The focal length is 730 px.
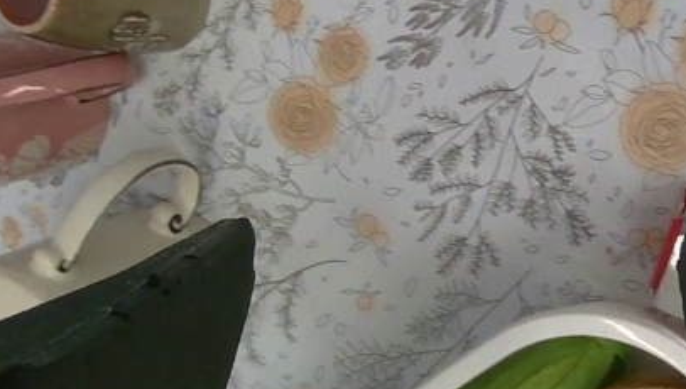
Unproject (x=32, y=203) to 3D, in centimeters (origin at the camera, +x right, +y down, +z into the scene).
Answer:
(-19.0, 0.4, 49.5)

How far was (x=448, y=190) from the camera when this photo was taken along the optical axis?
1.172 feet

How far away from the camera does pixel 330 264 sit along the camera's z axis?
400mm

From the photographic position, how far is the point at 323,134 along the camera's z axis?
38.4cm

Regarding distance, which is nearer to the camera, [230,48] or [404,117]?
[404,117]

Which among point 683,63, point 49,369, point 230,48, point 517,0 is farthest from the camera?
point 230,48

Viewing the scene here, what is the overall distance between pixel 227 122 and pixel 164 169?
0.177ft

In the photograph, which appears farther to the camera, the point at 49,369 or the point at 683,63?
the point at 683,63

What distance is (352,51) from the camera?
36.5cm

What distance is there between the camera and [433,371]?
38.5 centimetres

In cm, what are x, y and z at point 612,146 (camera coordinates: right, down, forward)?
(12.2, -2.1, 31.4)

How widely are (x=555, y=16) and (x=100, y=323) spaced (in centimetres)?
26.6

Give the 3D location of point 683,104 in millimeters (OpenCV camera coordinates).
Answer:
(148, -39, 295)

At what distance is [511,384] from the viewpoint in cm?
31.8

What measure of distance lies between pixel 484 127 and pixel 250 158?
0.134 m

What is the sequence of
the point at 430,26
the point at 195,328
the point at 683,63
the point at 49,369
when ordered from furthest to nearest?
the point at 430,26 → the point at 683,63 → the point at 195,328 → the point at 49,369

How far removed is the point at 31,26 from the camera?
341 mm

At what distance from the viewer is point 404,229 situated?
14.71 inches

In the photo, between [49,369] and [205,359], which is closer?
[49,369]

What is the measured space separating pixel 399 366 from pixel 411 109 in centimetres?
13.8

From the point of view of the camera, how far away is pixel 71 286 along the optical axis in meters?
0.348

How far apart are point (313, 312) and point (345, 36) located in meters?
0.151

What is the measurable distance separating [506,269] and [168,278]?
26.0 centimetres
